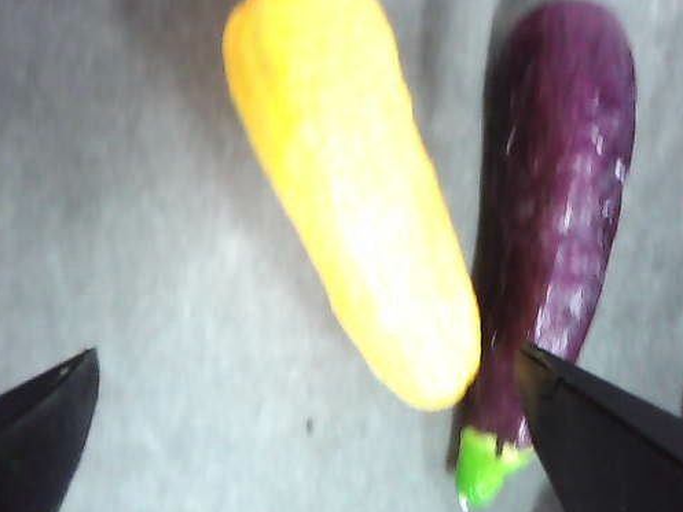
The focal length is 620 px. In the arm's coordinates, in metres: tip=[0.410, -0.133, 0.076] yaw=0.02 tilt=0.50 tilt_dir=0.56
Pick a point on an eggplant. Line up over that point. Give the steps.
Eggplant: pixel (561, 199)
Spot straight below the gripper: (223, 309)
Gap right in the image: about 0.097 m
Gap up in the image: about 0.032 m
Image right, in the arm's axes = (cos(yaw), sin(yaw)) = (cos(0.02), sin(0.02)) = (1.000, 0.020)
Image up, in the arm's axes = (-sin(yaw), cos(yaw)) = (-0.020, 1.000)
Move = gap right * image right + gap up * image up = 0.097 * (1.000, 0.020) + 0.032 * (-0.020, 1.000) = (0.096, 0.034) m
Target = tip + move = (0.410, -0.133) + (0.096, 0.034) = (0.506, -0.099) m
Distance to move = sqrt(0.096^2 + 0.034^2) = 0.102 m
Lined up already (within 0.02 m)? 0.102 >= 0.02, so no
